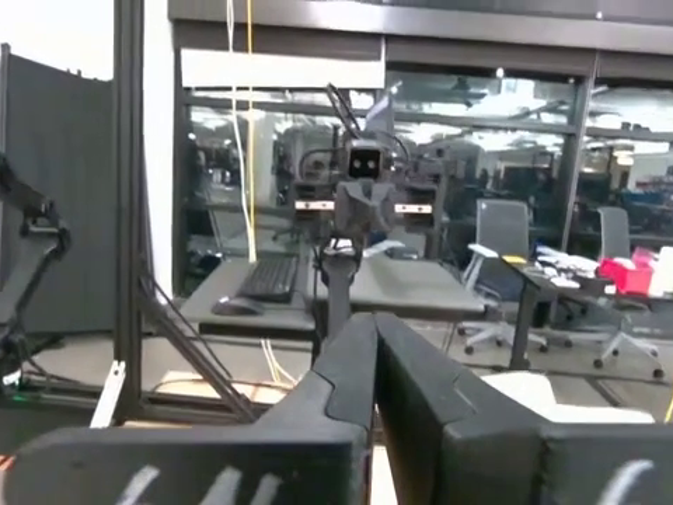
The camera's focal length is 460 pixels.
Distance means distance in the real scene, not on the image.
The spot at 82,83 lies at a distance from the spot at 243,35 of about 1.36 m.
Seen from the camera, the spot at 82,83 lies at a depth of 3.23 m.
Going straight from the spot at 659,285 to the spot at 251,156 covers 3.03 m.
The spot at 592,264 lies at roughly 2.75 m from the camera.
